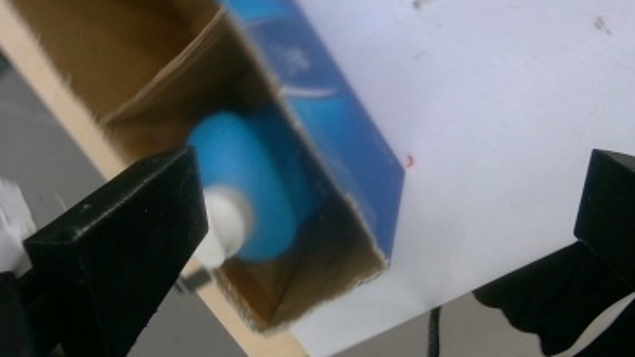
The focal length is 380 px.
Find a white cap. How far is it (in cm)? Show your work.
Position in the image: (230, 210)
Edge pixels: (219, 265), (230, 188)
Span in the image = √((230 - 219)² + (265 - 188)²) = 78 px
Actual span ≈ 3.4 cm
Depth = focal length × actual span / span in the image = 380 × 3.4 / 78 = 16.6 cm
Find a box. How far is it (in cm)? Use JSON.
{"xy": [203, 42], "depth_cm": 19.0}
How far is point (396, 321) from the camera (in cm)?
39.0
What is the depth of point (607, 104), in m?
0.308
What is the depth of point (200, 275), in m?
0.432
